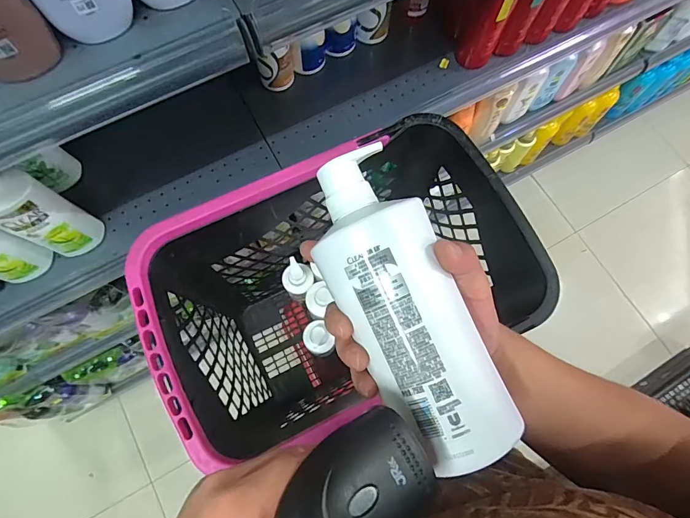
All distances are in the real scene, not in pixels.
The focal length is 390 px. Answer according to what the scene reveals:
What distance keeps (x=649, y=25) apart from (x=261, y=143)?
1061 mm

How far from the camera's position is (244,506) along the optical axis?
0.658 feet

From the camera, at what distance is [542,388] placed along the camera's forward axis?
1.043 feet

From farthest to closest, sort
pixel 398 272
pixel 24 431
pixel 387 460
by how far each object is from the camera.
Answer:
pixel 24 431, pixel 398 272, pixel 387 460

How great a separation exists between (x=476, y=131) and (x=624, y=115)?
0.853 metres

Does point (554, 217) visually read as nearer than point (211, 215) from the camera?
No

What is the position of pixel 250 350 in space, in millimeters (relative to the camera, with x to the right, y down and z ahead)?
(-228, 220, 924)

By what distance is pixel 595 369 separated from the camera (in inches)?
63.32

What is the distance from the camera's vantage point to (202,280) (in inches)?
28.54

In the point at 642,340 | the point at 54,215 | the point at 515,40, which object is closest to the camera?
the point at 54,215

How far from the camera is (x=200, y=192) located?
27.83 inches

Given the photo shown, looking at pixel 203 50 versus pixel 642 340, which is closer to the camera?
pixel 203 50

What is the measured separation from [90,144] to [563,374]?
0.822 m

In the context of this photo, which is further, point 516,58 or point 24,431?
point 24,431

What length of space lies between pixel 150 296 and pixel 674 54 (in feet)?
5.593

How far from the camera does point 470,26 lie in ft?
2.420

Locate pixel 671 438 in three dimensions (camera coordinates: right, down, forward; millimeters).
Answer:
(255, 140, 303)

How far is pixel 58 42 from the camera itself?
37.0 cm

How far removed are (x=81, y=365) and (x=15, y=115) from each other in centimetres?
82.2

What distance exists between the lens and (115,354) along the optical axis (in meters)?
1.012

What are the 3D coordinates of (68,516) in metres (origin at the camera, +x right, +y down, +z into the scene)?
(-0.921, 0.856, 1.266)

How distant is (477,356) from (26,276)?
72.8 centimetres

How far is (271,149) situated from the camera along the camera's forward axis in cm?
73.2
